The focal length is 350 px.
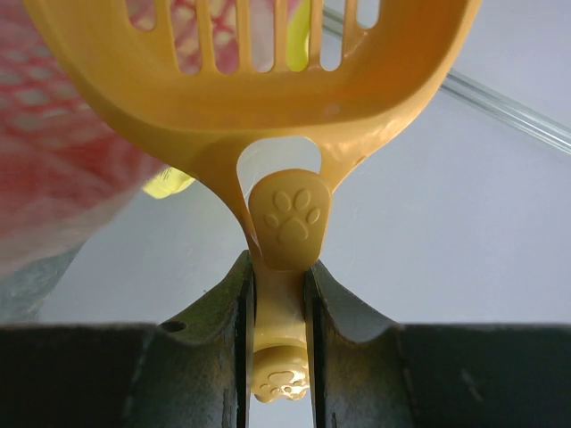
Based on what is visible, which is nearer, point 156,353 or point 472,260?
point 156,353

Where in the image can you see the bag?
(62, 152)

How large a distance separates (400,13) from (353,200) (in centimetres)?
51.3

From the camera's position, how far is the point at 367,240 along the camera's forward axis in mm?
594

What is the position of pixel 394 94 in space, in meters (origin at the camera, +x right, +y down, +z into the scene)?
(0.030, -0.033, 0.096)

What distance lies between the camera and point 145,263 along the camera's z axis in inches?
22.49

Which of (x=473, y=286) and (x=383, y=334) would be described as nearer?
(x=383, y=334)

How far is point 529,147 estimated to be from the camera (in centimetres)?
63.8

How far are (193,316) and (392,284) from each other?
1.791ft

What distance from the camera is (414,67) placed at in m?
0.096

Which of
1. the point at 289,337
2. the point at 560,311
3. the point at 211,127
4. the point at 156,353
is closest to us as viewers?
the point at 156,353

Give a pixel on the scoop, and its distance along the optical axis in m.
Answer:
[290, 223], 0.102 m

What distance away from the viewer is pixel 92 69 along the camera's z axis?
0.259ft

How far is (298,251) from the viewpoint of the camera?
10.8cm

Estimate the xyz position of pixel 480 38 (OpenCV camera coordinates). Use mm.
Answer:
(319, -286, 560)

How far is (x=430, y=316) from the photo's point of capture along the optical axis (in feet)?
1.875

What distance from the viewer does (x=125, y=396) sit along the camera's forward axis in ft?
0.100

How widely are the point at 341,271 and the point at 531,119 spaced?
0.452 meters

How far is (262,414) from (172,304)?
0.716 ft
